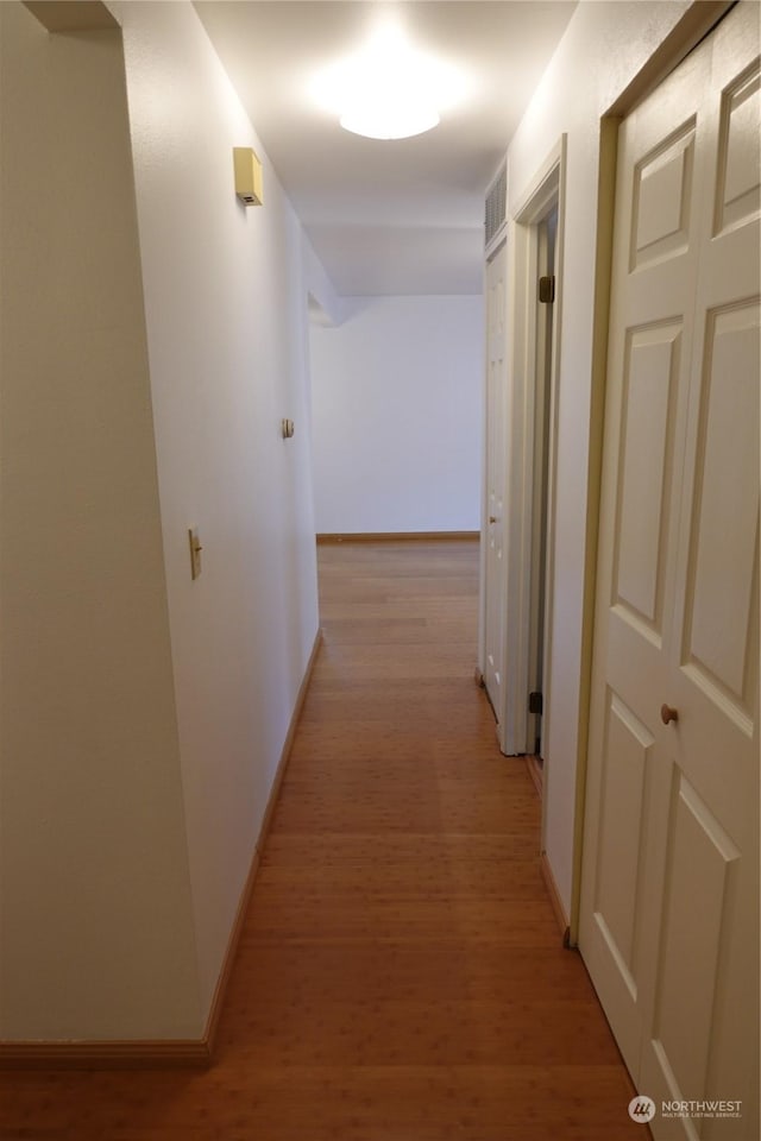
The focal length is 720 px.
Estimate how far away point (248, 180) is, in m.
2.170
